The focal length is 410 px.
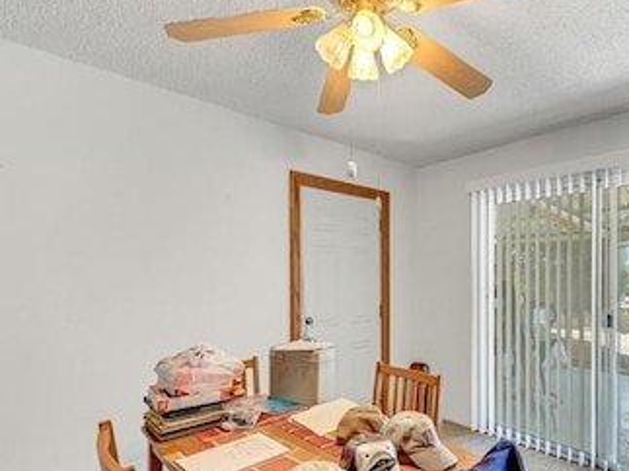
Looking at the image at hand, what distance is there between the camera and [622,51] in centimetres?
174

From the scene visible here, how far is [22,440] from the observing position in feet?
7.16

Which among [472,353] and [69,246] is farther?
[472,353]

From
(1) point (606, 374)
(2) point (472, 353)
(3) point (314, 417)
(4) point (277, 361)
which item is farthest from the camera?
(2) point (472, 353)

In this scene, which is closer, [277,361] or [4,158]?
[277,361]

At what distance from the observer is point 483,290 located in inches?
123

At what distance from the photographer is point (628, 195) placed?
222 cm

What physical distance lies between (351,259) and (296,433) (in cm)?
203

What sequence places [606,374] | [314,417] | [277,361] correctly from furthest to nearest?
1. [606,374]
2. [277,361]
3. [314,417]

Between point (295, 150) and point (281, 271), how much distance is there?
0.87m

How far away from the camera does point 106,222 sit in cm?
248

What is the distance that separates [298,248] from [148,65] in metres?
1.35

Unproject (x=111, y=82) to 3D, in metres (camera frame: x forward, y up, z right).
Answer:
(2.56, 0.77, -0.98)

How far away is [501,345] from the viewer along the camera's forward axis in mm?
2920

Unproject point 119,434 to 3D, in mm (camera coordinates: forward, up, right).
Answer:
(2367, -1074, -965)

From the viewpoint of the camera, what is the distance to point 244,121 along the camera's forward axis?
2.94 meters

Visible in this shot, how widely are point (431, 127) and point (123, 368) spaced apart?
94.4 inches

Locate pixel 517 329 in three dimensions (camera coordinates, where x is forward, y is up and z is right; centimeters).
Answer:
(281, -72, 157)

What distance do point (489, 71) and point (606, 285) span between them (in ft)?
4.97

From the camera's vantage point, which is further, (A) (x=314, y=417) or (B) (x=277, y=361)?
(B) (x=277, y=361)

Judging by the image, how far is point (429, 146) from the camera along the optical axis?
327cm

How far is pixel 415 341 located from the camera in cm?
369

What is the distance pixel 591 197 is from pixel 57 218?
3017 millimetres
